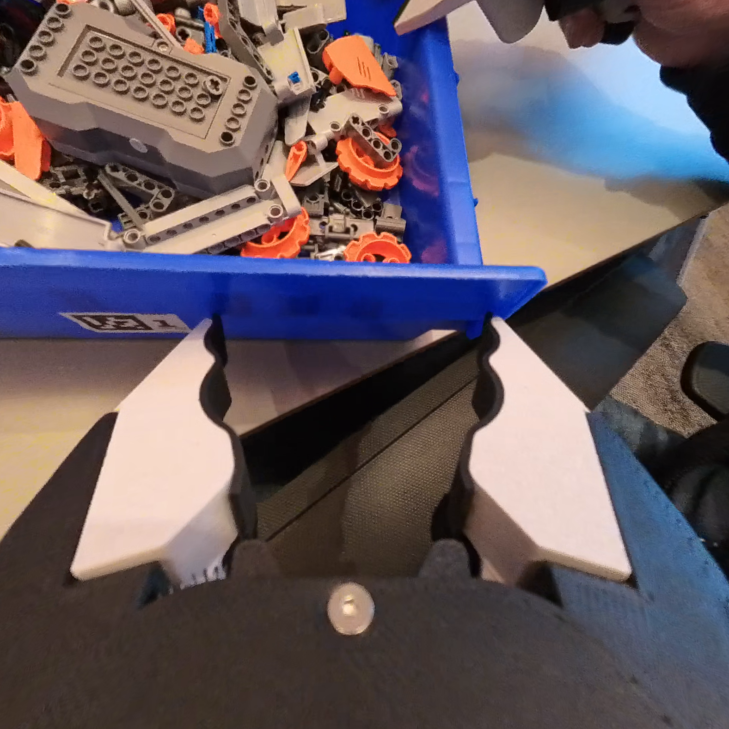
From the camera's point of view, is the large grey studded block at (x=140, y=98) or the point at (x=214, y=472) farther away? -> The large grey studded block at (x=140, y=98)
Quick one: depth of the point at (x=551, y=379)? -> 10 cm
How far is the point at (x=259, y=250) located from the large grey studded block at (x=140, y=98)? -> 7 cm
